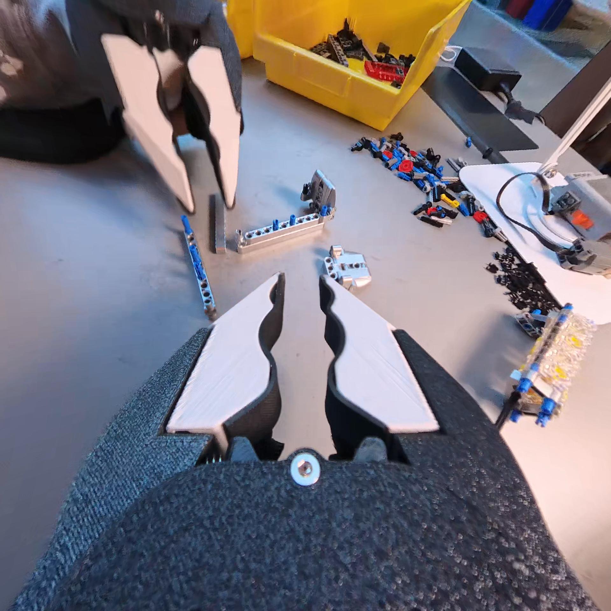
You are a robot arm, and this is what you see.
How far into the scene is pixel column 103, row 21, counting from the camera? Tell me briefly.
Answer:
Close to 14.8cm.
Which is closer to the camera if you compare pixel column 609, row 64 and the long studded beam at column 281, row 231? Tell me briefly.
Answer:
Going with the long studded beam at column 281, row 231.
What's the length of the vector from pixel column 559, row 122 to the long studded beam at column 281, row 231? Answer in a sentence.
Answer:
I get 240.8cm.
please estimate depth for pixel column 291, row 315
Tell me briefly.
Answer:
About 20.1cm.
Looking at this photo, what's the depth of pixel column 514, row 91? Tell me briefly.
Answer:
218.9cm.
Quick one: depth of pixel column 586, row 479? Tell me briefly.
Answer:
Approximately 17.3cm.
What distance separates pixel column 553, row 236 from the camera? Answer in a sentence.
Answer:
It's about 27.8cm away.
